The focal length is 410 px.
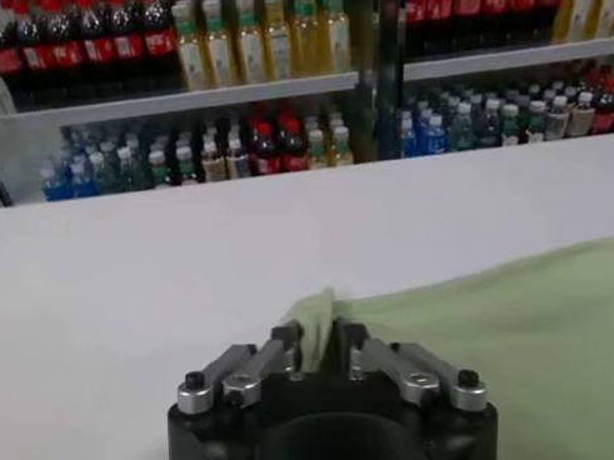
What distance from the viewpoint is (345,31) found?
1037 millimetres

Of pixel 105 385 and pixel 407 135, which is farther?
pixel 407 135

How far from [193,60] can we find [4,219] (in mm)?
749

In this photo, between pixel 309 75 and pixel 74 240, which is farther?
pixel 309 75

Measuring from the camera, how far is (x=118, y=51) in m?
0.980

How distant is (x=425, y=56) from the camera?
42.77 inches

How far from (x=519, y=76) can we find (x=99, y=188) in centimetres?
128.4

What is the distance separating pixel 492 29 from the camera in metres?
1.085

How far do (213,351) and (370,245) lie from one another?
0.134m

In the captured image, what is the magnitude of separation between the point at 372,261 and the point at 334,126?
93.2 cm

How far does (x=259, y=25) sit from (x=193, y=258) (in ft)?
2.883

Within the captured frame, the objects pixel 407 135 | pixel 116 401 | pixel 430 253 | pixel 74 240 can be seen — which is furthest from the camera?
pixel 407 135

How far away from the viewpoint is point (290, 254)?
0.993ft

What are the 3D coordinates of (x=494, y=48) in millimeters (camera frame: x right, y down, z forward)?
(485, -471, 1088)

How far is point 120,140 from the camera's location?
3.853ft

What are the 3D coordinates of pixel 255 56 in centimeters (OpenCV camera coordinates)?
(-13.0, -43.3, 103.4)

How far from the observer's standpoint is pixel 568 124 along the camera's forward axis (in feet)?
4.044

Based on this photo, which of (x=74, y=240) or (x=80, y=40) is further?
(x=80, y=40)

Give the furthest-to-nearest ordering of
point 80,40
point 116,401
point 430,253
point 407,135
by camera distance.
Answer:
1. point 407,135
2. point 80,40
3. point 430,253
4. point 116,401

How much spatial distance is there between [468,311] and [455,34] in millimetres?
1030

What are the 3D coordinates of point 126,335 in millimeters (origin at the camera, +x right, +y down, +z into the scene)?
(-112, 66, 251)

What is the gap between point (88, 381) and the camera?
225 millimetres

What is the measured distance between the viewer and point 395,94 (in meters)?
1.031
